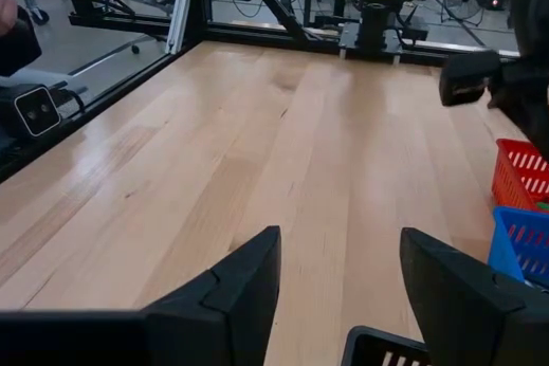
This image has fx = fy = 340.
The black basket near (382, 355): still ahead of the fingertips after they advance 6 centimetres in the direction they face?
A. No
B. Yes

A. No

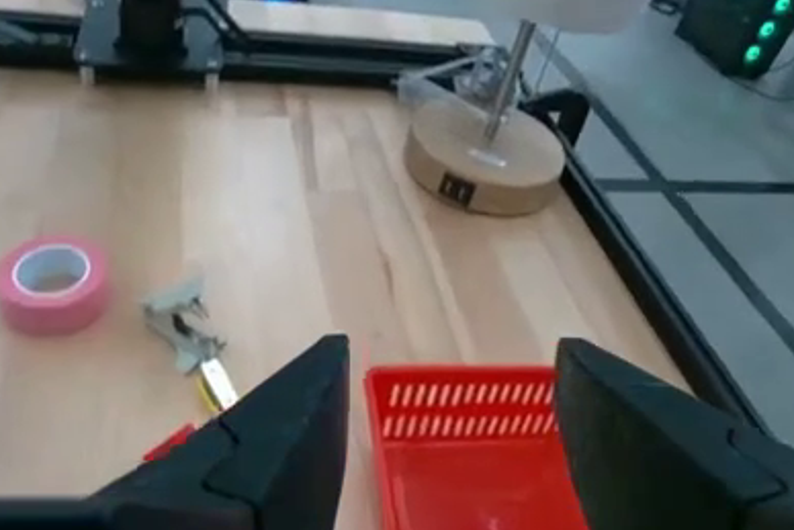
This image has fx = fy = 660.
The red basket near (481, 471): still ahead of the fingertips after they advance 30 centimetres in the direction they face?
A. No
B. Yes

A. No

